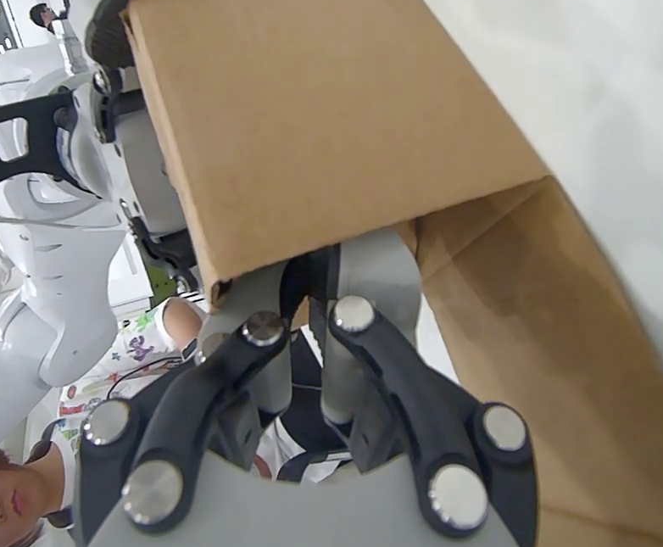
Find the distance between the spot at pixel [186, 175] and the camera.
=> Close to 3.2 inches.
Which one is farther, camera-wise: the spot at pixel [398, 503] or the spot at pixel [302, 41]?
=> Farther: the spot at pixel [302, 41]
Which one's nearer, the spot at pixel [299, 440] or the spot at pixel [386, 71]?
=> The spot at pixel [386, 71] is nearer.
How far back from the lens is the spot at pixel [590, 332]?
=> That's 3.8 inches.
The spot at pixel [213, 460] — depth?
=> About 2.6 inches.
